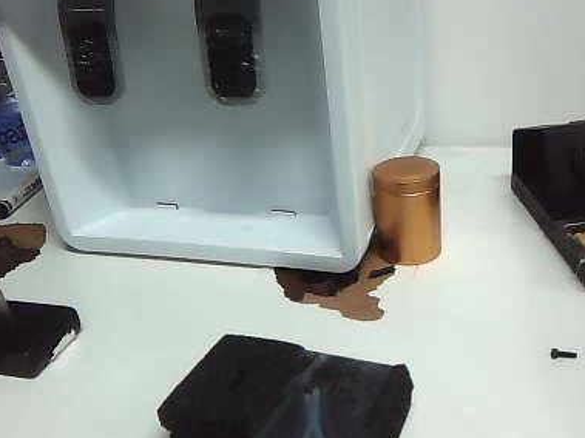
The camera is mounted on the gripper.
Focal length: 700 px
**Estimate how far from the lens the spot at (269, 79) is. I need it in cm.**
47.2 centimetres.

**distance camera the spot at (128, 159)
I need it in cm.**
55.9 centimetres.

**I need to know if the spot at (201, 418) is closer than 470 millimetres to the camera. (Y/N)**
Y.

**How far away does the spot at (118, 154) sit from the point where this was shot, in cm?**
55.7 centimetres.

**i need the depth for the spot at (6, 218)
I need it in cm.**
64.1 centimetres.

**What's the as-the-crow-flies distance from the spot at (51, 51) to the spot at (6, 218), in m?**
0.206 metres.

